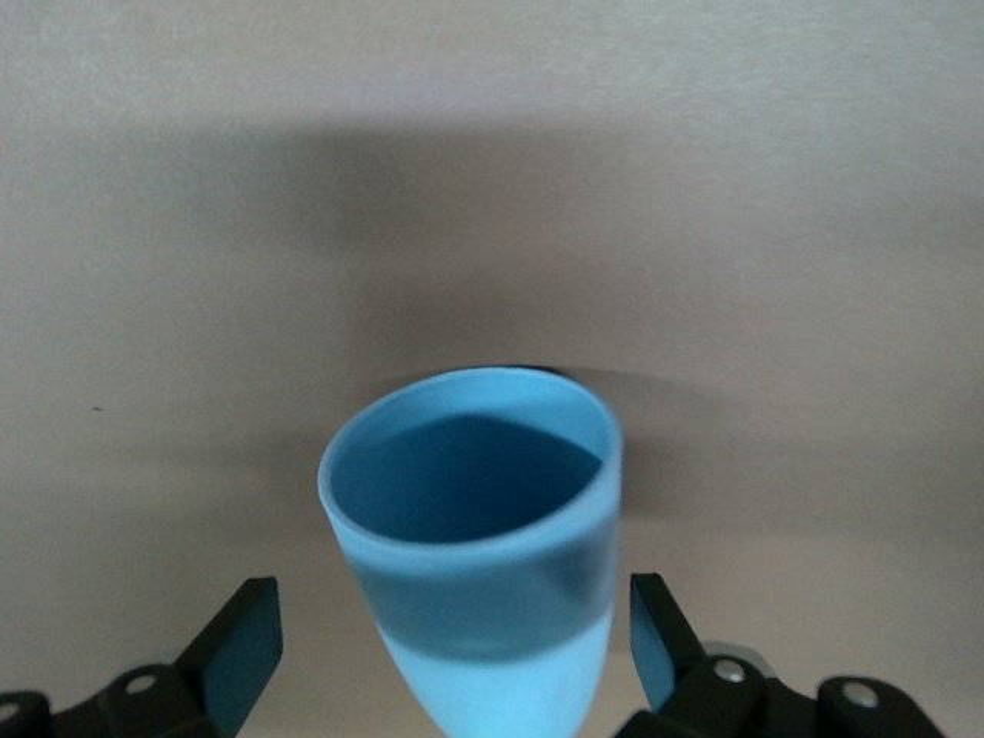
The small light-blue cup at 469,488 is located 41 millimetres from the end effector's fingertips.
